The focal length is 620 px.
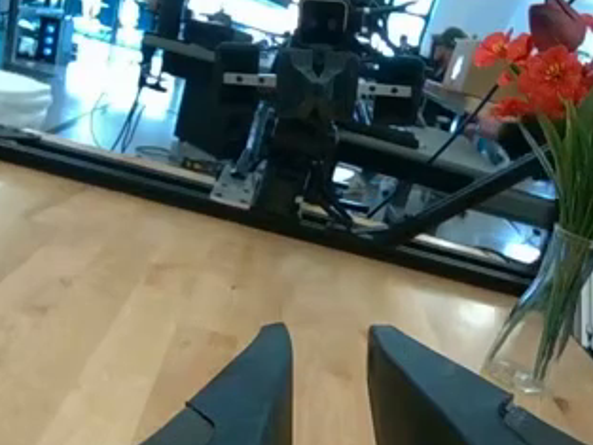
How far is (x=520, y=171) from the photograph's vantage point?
71.9cm

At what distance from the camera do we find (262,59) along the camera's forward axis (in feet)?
1.95

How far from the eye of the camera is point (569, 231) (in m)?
0.47

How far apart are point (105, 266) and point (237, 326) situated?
0.14m

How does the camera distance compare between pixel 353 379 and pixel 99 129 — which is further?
pixel 99 129

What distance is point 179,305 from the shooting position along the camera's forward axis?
509 millimetres

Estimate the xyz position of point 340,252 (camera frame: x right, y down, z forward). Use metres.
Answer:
(0.052, 0.038, 0.749)

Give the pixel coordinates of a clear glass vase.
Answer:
[548, 317]

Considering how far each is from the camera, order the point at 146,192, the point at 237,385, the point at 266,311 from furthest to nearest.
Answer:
the point at 146,192, the point at 266,311, the point at 237,385

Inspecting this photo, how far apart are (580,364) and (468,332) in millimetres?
118

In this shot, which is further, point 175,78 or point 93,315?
point 175,78

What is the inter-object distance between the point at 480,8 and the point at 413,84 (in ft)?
12.28

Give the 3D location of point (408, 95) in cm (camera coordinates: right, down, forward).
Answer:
(10.6, -12.0, 59.6)

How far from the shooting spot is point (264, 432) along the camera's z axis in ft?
0.22

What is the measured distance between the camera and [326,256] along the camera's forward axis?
722mm

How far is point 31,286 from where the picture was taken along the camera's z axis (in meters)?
0.47

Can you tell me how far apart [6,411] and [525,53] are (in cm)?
41.6

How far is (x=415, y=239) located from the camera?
2.671ft
